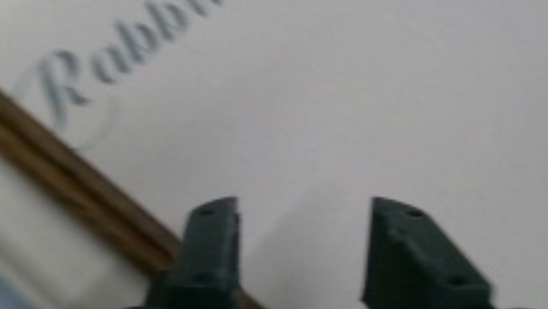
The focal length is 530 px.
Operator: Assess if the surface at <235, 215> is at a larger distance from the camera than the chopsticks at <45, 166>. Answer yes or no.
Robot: no
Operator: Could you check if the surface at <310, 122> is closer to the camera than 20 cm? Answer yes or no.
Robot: yes
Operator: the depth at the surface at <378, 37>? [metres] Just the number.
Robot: 0.195
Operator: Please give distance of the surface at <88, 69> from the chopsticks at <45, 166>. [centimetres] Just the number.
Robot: 3.8
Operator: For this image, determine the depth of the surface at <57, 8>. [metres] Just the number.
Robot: 0.177
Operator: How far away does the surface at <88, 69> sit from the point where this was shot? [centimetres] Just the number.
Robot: 16.7
